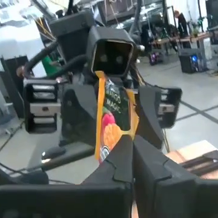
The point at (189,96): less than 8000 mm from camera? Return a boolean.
true
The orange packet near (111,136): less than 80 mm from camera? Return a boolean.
false
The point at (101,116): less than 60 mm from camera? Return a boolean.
false
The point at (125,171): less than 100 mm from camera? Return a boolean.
true
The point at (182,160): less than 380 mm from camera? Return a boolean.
false
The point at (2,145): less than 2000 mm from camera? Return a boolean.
false
